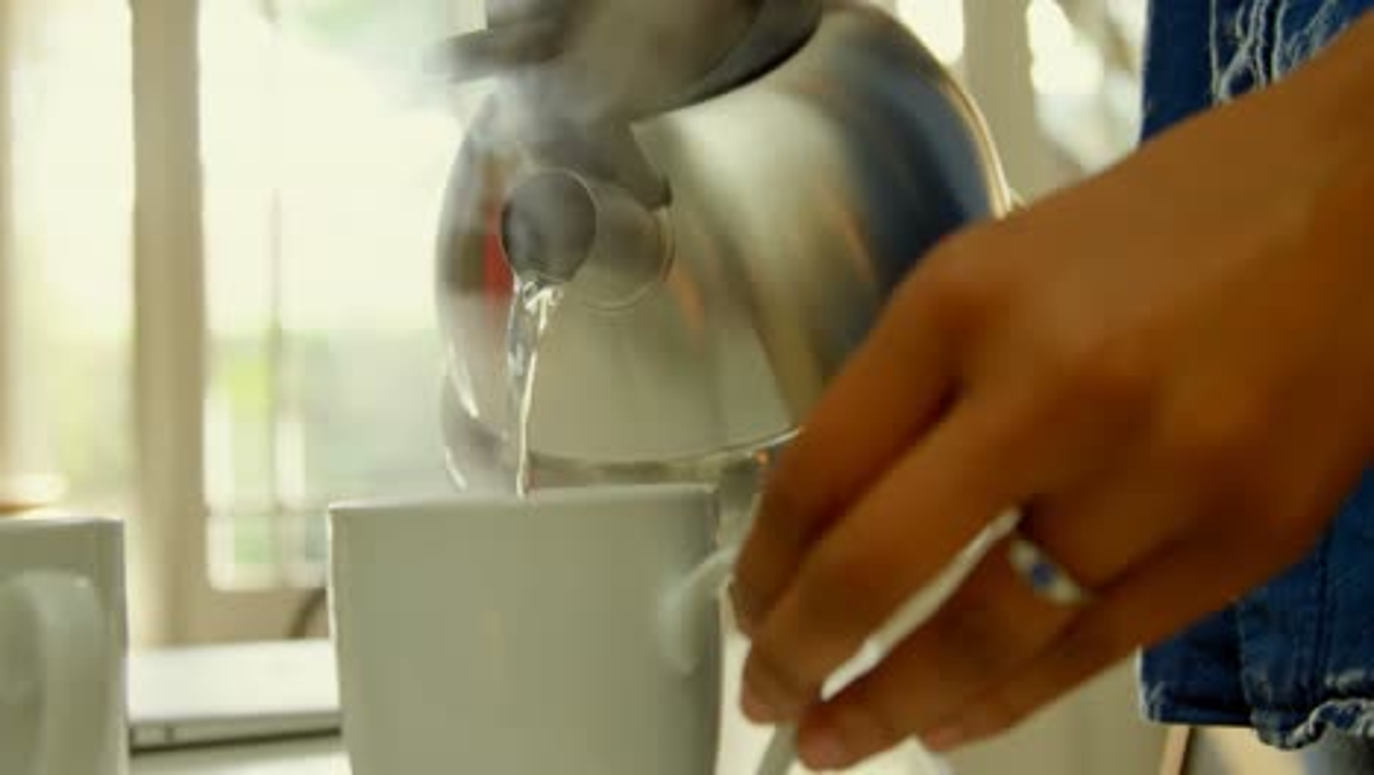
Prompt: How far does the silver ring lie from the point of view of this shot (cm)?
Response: 50.3

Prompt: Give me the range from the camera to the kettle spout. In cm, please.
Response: 78.3

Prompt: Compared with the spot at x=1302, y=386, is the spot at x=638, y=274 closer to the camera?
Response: nope

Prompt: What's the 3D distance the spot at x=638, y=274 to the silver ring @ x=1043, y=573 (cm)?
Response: 35.9

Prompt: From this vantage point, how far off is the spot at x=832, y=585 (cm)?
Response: 49.4

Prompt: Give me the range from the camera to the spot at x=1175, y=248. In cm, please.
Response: 47.7

